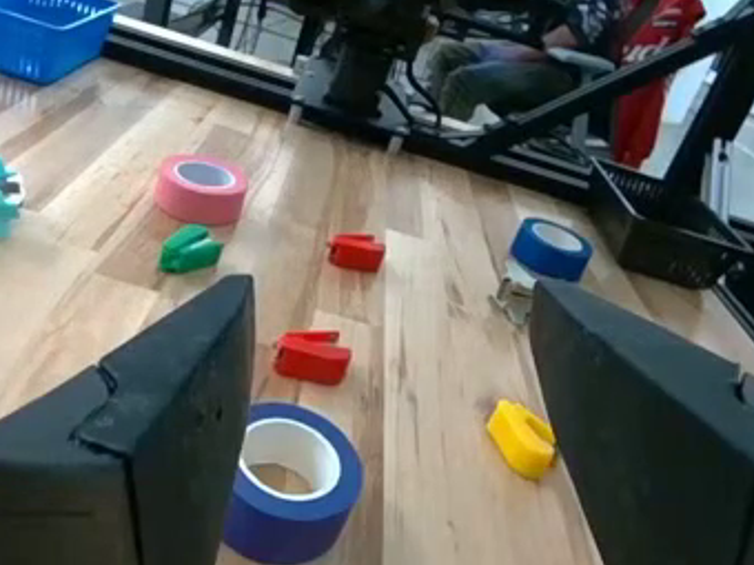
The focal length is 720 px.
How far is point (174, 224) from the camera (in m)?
0.503
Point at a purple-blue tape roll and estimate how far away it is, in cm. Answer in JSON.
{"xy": [548, 249], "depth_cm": 58.3}
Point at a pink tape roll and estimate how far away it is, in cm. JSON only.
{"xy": [200, 193], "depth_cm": 49.7}
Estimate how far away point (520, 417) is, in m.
0.386
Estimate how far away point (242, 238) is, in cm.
51.6
